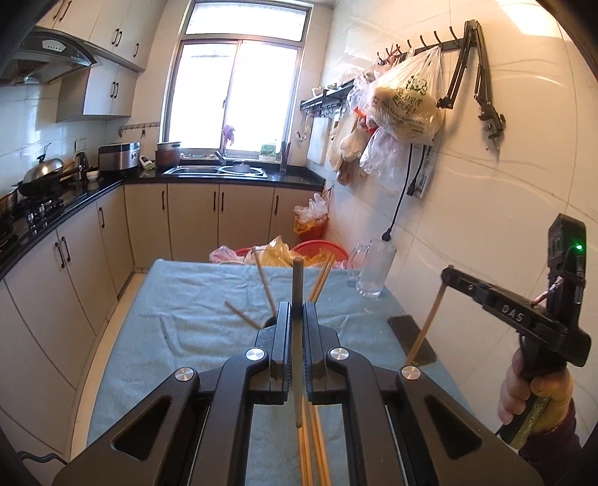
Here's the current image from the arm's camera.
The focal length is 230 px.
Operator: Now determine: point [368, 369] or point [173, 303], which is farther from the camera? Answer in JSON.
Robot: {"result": "point [173, 303]"}
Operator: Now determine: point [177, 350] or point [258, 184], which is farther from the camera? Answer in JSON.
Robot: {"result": "point [258, 184]"}
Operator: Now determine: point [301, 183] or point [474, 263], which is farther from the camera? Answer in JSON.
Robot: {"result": "point [301, 183]"}
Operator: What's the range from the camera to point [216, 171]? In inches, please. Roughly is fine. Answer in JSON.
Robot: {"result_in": 60}
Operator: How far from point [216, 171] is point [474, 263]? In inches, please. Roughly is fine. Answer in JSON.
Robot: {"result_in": 63}
